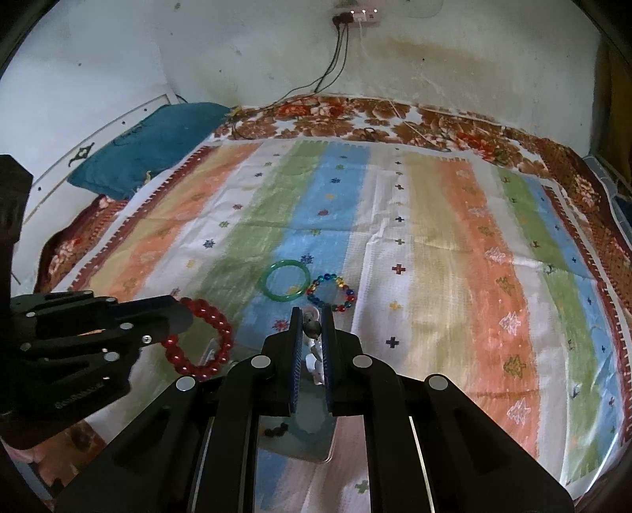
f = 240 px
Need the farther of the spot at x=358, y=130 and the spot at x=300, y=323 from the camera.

The spot at x=358, y=130.

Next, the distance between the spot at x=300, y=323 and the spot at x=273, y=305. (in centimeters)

23.1 centimeters.

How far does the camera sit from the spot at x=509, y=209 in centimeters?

43.7 centimeters.

